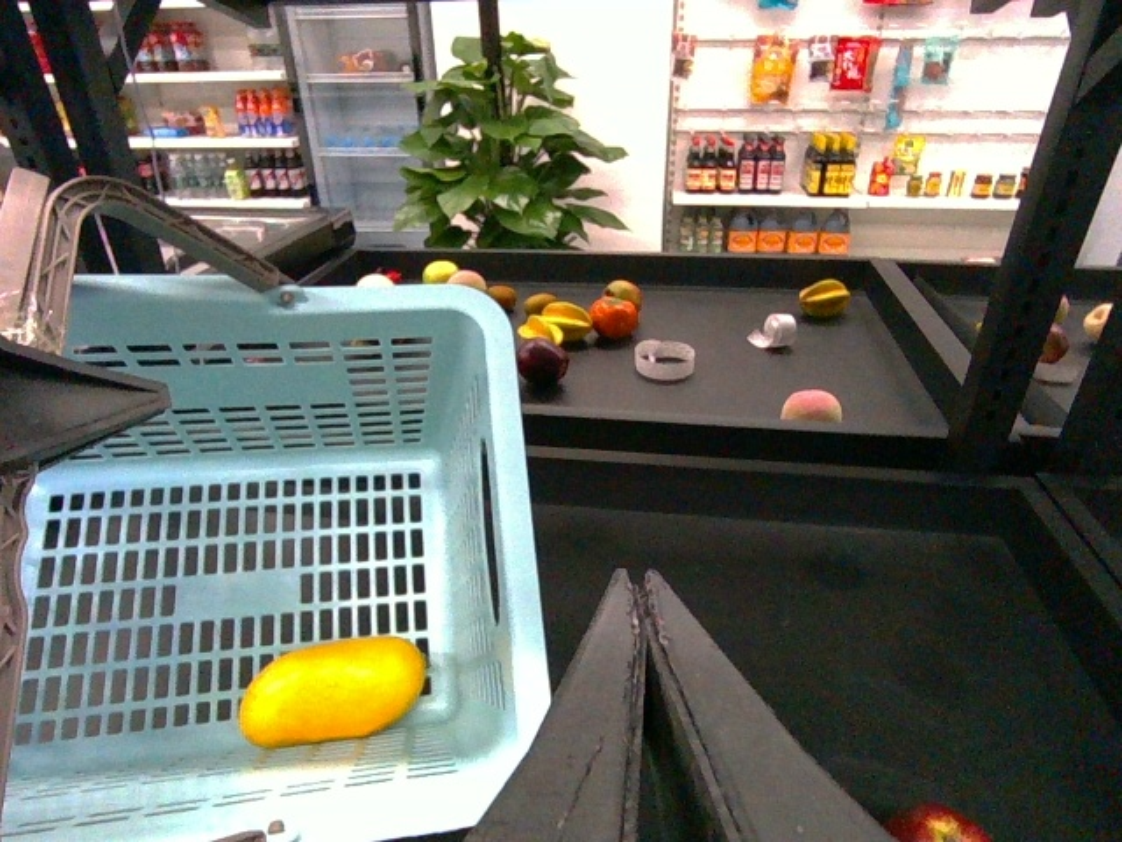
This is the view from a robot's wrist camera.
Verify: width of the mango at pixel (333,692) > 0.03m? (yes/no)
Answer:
Yes.
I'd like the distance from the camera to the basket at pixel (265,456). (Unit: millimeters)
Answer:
537mm.
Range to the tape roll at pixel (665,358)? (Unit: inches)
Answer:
45.8in.
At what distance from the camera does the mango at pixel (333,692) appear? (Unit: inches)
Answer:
17.6in.
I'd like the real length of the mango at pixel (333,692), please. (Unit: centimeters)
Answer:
12.1cm.
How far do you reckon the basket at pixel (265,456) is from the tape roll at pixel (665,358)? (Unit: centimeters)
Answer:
75.6cm.
